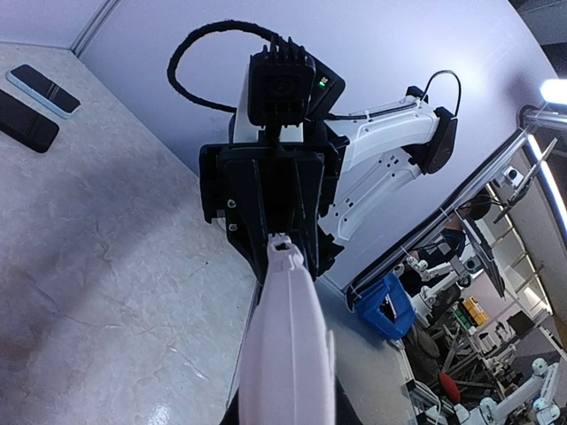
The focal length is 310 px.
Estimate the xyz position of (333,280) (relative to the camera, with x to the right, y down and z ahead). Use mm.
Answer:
(135, 185, 844)

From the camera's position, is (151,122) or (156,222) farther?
(151,122)

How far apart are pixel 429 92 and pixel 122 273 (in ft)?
2.397

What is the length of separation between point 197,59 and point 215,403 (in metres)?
0.697

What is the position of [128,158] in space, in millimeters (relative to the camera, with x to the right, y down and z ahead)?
(-278, -98, 508)

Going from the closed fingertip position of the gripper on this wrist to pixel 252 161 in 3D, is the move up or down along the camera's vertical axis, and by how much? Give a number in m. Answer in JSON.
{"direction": "up", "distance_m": 0.083}

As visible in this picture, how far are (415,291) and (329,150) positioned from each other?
132.5 cm

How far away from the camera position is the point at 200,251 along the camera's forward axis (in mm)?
488

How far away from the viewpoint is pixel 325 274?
84.0cm

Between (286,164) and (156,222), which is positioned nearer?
(286,164)

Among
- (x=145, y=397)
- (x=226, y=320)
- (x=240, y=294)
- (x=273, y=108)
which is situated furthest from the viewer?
(x=240, y=294)

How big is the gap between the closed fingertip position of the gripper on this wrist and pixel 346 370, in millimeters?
523

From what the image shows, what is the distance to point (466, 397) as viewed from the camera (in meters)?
2.659

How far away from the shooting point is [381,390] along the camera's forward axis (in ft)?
1.893

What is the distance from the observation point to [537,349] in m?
2.358

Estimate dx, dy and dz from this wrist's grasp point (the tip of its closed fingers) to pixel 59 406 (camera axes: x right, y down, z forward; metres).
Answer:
(-0.176, 0.100, 0.072)

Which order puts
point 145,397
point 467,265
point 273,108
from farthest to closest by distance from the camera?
1. point 467,265
2. point 145,397
3. point 273,108

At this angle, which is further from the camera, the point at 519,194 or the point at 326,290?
the point at 326,290

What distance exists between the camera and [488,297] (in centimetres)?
330.0

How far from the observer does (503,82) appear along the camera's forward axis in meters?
0.634

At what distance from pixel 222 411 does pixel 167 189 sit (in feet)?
1.282

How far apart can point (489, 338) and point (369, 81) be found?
366.3cm

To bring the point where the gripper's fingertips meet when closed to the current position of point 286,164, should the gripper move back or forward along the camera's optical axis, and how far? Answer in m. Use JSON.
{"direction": "forward", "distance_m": 0.110}

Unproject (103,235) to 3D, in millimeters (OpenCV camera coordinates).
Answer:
(-224, 27, 342)

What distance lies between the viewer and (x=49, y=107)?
1.294ft

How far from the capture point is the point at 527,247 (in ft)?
12.153

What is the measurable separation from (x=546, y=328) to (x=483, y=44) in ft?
11.201
